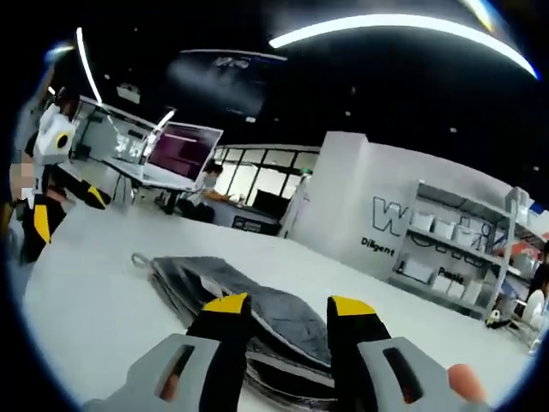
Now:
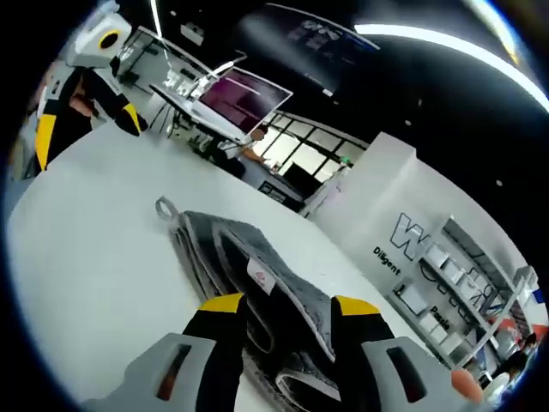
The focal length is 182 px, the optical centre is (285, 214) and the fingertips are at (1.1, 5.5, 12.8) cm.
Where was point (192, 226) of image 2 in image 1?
[161, 268]
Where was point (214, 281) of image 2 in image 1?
[187, 305]
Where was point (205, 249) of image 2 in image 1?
[175, 283]
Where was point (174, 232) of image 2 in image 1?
[151, 276]
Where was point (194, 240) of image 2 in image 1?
[165, 278]
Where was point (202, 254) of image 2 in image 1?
[174, 287]
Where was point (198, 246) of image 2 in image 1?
[170, 282]
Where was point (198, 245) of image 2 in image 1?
[169, 281]
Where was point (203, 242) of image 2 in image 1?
[172, 278]
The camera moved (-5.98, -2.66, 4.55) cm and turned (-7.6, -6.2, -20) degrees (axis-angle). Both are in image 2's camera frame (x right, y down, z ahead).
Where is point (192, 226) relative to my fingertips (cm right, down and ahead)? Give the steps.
In image 1: (161, 268)
Lens distortion: significant, but it mostly cancels in the depth
Corrected for the turn = (161, 268) rotated by (7.6, 6.2, 20) degrees = (183, 202)
Shift in y = 202 - 226 = -24 px
Pixels from centre = 202 - 214 = -12 px
Depth = (focal length * move down - pixels from centre * move ahead) / shift = (182 * (-2.66) - (-12) * 4.55) / (-24) = (-484.12 - (-54.6)) / (-24) = -429.52 / (-24) = 17.9 cm
Right of the camera ~ -10.1 cm
Down from the camera ~ 1.2 cm
Offset = (right, down, depth) - fingertips = (-10.1, 1.2, 17.9) - (1.1, 5.5, 12.8) = (-11.2, -4.3, 5.1) cm
Would the fingertips close on that exact spot? no
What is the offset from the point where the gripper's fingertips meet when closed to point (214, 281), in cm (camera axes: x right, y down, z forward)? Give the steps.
In image 1: (187, 305)
Lens distortion: too large to triangulate
Estimated depth ~ 15.6 cm
Right of the camera ~ -6.8 cm
Down from the camera ~ 6.4 cm
Offset = (right, down, depth) - fingertips = (-6.8, 6.4, 15.6) - (1.1, 5.5, 12.8) = (-7.9, 0.9, 2.8) cm
Would the fingertips close on that exact spot? no
